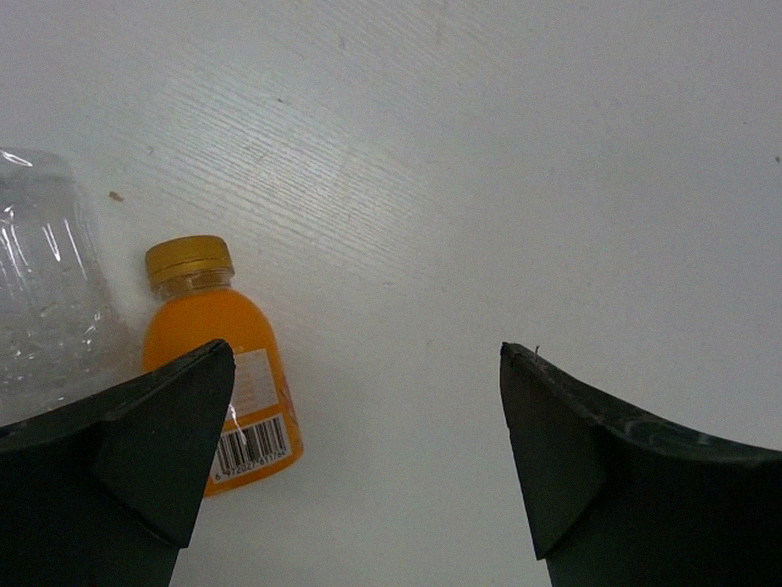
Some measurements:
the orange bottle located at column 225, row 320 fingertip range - 95 millimeters
